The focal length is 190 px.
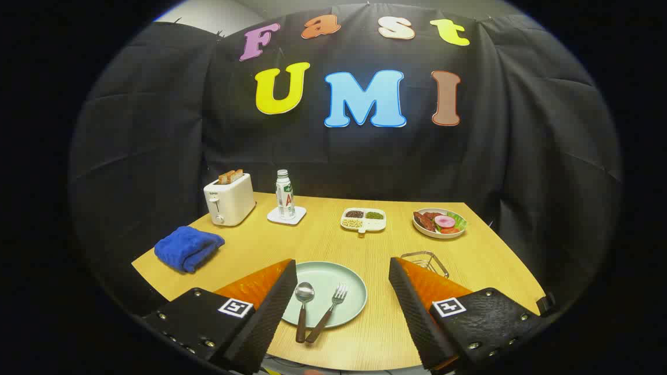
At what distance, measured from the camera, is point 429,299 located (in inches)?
2.96

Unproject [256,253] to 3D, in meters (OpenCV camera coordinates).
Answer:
(-0.218, 0.212, 0.476)

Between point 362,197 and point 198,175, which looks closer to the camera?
point 362,197

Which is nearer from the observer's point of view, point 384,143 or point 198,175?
point 384,143

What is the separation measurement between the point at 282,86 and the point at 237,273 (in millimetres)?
897

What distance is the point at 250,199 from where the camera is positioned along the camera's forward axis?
2.412 feet

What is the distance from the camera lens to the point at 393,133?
2.457 ft

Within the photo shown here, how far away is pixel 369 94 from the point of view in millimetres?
715

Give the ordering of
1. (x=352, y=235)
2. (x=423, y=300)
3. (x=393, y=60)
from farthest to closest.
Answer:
(x=393, y=60), (x=352, y=235), (x=423, y=300)

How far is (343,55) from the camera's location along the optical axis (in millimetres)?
677

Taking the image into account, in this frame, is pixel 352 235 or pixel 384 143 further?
pixel 384 143

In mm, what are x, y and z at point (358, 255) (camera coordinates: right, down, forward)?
(66, 206, 474)

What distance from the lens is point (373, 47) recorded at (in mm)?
634

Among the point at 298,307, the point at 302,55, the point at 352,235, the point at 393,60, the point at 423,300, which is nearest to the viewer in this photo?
the point at 423,300

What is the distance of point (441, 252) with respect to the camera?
435 millimetres

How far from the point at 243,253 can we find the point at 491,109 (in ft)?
3.97

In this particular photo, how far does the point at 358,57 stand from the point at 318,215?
0.82 metres

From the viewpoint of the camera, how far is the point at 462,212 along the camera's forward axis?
2.167 ft

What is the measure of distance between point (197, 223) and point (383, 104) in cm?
95.3

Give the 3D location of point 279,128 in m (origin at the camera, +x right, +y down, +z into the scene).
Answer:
(-0.262, -0.323, 0.848)

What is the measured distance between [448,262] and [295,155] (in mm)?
781

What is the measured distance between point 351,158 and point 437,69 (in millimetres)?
653

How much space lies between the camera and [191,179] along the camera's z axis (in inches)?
39.95
